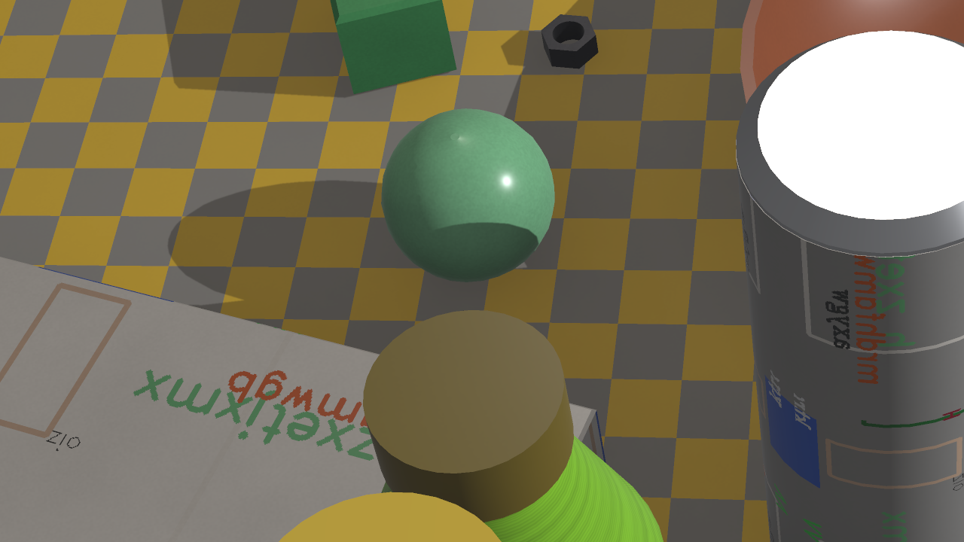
The ball seen at (468, 195) is how far from the camera (cm)?

55.3 cm

In terms of distance from the camera, by what margin does the nut seen at (566, 32) exceed point (825, 333) (cm)?

20.3 cm

I want to know how far point (779, 29) is from the camera. Report lengths in cm.

58.3 cm

How far does point (581, 436) lie from the point of view of this shot (cm)?

51.6 cm

How far back from the lens is point (248, 490) (cm)?

51.9 cm

